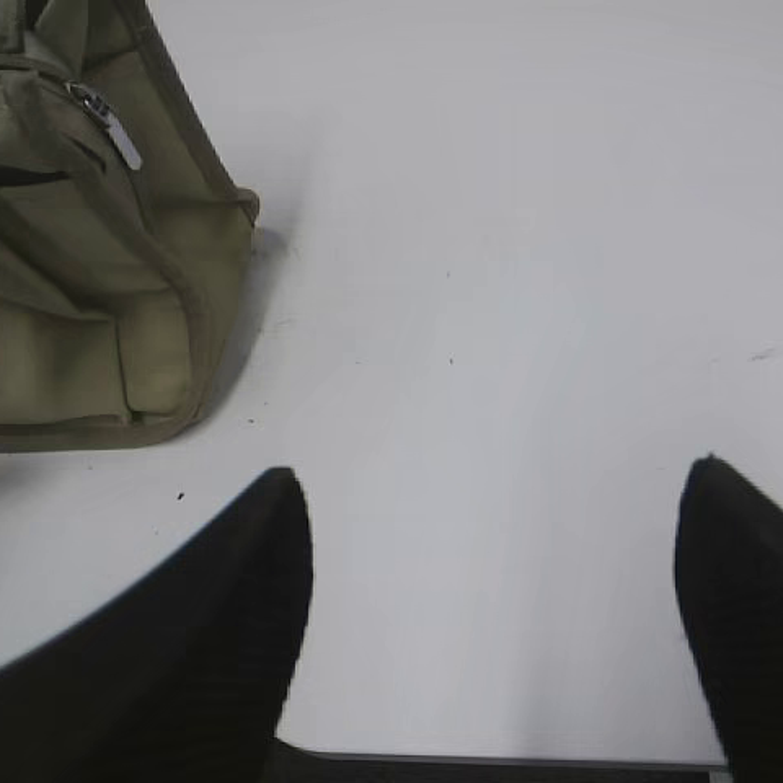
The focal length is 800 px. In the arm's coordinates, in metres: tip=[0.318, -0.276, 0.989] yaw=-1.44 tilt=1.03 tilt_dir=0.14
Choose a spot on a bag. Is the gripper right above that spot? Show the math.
Bag: pixel (77, 278)
Where the gripper would land: (500, 760)
Error right in the image: about -0.170 m
Error up in the image: about 0.173 m
Image right, in the arm's axes = (cos(yaw), sin(yaw)) = (cos(-1.44), sin(-1.44)) = (0.130, -0.991)
Image up, in the arm's axes = (-sin(yaw), cos(yaw)) = (0.991, 0.130)
Move = error right * image right + error up * image up = -0.170 * (0.130, -0.991) + 0.173 * (0.991, 0.130) = (0.149, 0.191) m
Target = tip + move = (0.318, -0.276) + (0.149, 0.191) = (0.467, -0.085) m
Length of the move = sqrt(0.149^2 + 0.191^2) = 0.242 m
Lined up (within 0.02 m)? 0.242 >= 0.02, so no
